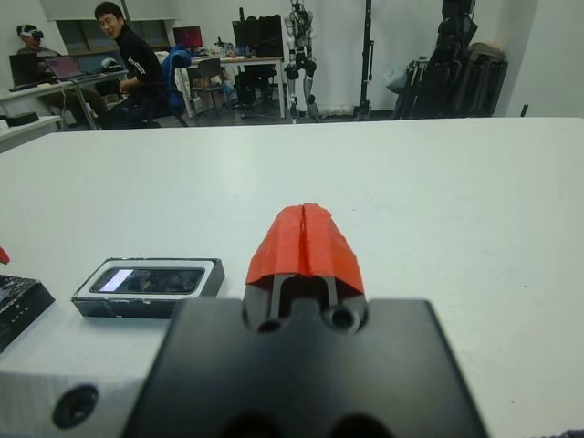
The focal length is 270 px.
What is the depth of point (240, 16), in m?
3.231
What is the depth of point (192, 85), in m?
3.210
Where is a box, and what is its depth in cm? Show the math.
Position in the image: (126, 287)
Endpoints: (78, 288), (219, 288)
Size in pixels = 219 − 78 = 141 px
Physical size ≈ 10.8 cm
Depth = focal length × physical size / size in pixels = 270 × 10.8 / 141 = 20.7 cm
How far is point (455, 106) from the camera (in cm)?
208.1
